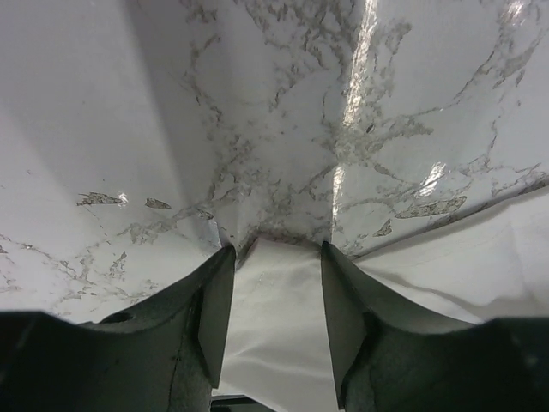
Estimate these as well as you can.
Operator: Need to know the nearer one: pixel (177, 287) or pixel (105, 242).
[A] pixel (177, 287)
[B] pixel (105, 242)
Robot: [A]
Operator: Which is nearer to the camera, would you say: pixel (373, 336) or pixel (75, 227)?
[A] pixel (75, 227)
[B] pixel (373, 336)
Robot: [B]
Operator: Could you estimate how far pixel (371, 245) is from the camera?
[A] 32.9 centimeters
[B] 15.1 centimeters
[C] 48.5 centimeters
[D] 22.3 centimeters
Robot: [B]
Operator: i need the depth for pixel (229, 120)
[A] 6.4 centimeters
[B] 2.8 centimeters
[C] 9.8 centimeters
[D] 4.2 centimeters
Robot: [C]
Operator: Pixel (230, 336) — depth?
[A] 39.0 centimeters
[B] 10.9 centimeters
[C] 20.6 centimeters
Robot: [C]
Operator: Estimate the true distance between pixel (229, 120) and pixel (177, 287).
[A] 5.0 centimeters
[B] 3.0 centimeters
Robot: [A]
